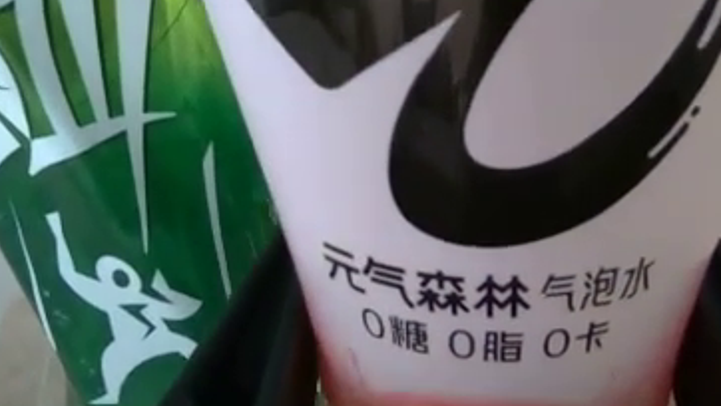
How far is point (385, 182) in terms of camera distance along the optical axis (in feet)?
0.211

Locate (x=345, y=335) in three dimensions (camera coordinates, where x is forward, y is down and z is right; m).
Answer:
(0.082, 0.017, -0.002)

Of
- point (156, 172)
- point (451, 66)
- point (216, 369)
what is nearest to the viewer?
point (451, 66)

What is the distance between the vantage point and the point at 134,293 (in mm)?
118

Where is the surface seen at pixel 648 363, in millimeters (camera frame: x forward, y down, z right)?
(79, 21, 37)

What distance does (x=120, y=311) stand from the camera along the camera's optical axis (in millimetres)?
120

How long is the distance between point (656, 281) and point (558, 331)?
13 mm

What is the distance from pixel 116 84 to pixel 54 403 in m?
0.116

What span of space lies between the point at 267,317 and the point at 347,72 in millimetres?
47

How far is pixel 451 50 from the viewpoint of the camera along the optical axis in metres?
0.056

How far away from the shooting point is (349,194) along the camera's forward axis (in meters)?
0.067

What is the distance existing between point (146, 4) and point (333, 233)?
48 mm

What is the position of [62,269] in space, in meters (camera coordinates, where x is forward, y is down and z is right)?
(0.117, 0.012, -0.050)

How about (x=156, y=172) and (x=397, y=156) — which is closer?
(x=397, y=156)

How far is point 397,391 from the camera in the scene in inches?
3.22

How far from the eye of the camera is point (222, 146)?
0.114 meters

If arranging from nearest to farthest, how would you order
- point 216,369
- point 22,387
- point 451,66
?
point 451,66
point 216,369
point 22,387

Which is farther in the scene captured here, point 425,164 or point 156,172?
point 156,172

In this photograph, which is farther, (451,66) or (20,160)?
(20,160)

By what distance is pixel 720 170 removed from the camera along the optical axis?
0.212 ft

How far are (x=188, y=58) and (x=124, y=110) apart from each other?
0.040 ft

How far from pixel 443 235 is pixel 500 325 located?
14 mm

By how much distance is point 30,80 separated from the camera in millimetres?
96
